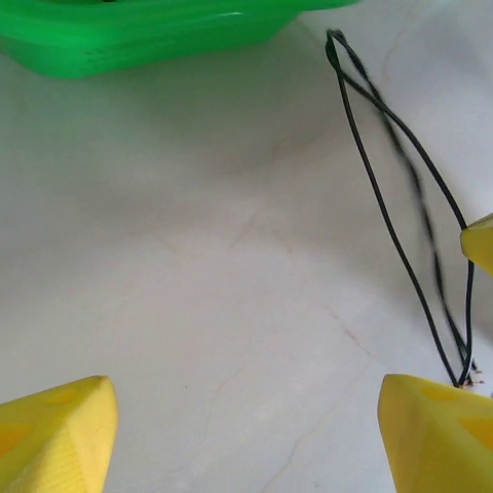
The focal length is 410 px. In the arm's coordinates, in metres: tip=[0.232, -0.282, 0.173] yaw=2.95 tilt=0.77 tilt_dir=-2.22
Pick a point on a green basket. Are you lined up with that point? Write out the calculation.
Green basket: pixel (61, 38)
Where the gripper would land, going straight down: (141, 363)
Offset right in the picture ≈ -0.052 m
Offset up in the picture ≈ 0.126 m
Picture right, in the arm's axes = (cos(yaw), sin(yaw)) = (cos(2.95), sin(2.95)) = (-0.982, 0.190)
Picture up, in the arm's axes = (-sin(yaw), cos(yaw)) = (-0.190, -0.982)
Move = offset right · picture right + offset up · picture up = -0.052 · (-0.982, 0.190) + 0.126 · (-0.190, -0.982) = (0.027, -0.134) m
Goal = tip + move = (0.232, -0.282) + (0.027, -0.134) = (0.259, -0.416) m
Distance to move = √(0.027² + (-0.134)²) = 0.137 m
Lined up (within 0.02 m)? 0.137 ≥ 0.02, so no
